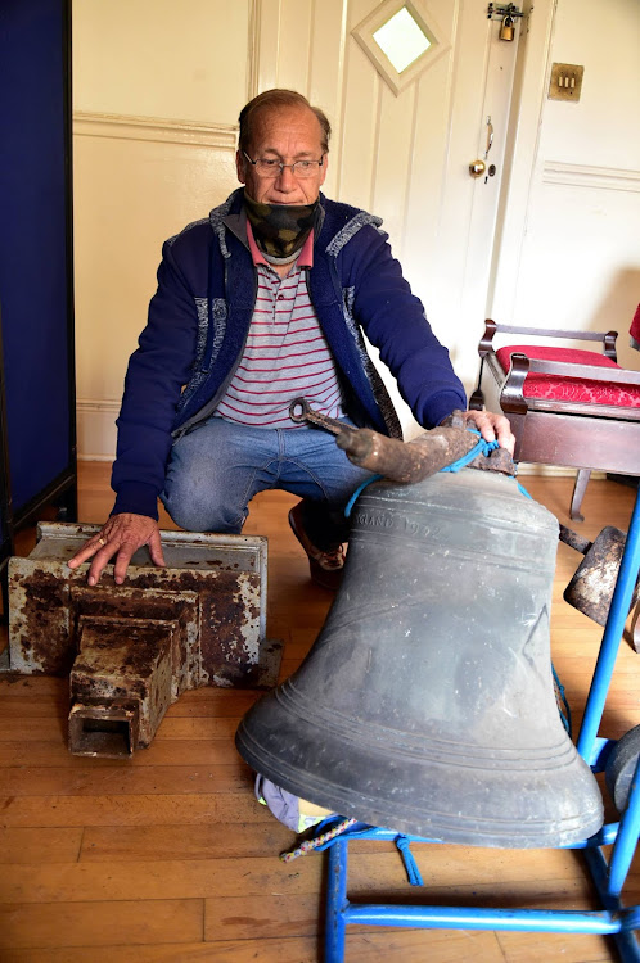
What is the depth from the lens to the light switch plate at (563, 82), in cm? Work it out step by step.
Edges: (568, 64), (563, 101)
Real size across the line of sight ≈ 14.0 cm
Size in pixels = √((568 − 563)² + (101 − 64)²) = 37 px
Focal length ≈ 790 px
Distance from the camera = focal length × real size / size in pixels = 790 × 14.0 / 37 = 298.9 cm
